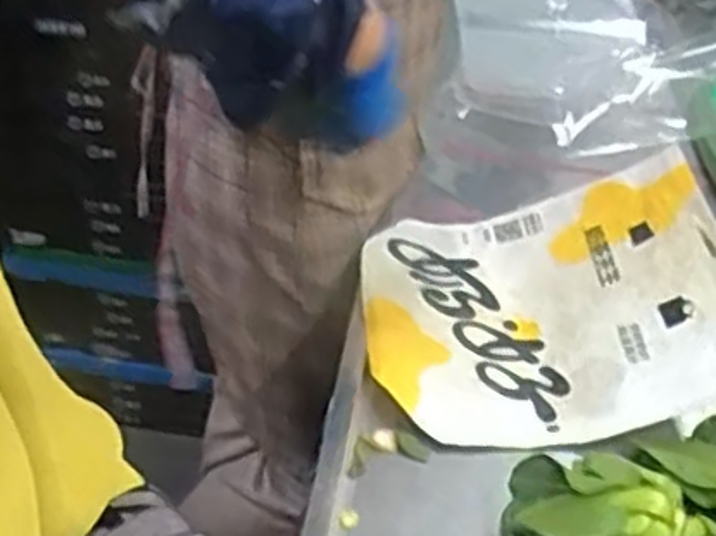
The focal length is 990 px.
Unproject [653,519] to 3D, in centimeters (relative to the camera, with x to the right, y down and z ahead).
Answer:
(18.8, 16.0, 63.4)

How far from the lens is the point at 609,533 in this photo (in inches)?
24.59

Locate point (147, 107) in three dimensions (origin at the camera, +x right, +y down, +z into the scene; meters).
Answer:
(-0.202, -0.154, 0.947)

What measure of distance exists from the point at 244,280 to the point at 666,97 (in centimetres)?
51.9

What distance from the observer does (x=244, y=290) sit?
95.1 centimetres

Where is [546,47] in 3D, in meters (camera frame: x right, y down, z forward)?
(0.226, -0.265, 1.195)

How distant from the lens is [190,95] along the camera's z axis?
859 millimetres

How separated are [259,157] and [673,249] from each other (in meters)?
0.354

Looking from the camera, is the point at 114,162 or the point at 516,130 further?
the point at 114,162

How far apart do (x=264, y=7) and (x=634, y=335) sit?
412 mm

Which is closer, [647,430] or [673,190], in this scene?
[647,430]

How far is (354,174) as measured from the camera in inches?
34.33

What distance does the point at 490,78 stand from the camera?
1.201 metres

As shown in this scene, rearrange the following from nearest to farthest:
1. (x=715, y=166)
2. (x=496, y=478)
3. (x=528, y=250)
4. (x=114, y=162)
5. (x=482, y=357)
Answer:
(x=496, y=478)
(x=482, y=357)
(x=528, y=250)
(x=715, y=166)
(x=114, y=162)

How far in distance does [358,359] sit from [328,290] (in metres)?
0.131

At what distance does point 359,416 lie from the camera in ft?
2.478

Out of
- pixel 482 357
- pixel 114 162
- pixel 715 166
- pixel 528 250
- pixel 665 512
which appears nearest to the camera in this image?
pixel 665 512

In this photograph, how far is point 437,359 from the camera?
0.790 meters

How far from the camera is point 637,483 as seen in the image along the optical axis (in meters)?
0.665

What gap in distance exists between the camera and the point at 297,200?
854 millimetres

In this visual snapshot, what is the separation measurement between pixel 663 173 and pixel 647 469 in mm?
287

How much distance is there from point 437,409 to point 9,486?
21.16 inches

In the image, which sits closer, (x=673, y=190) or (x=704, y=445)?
(x=704, y=445)
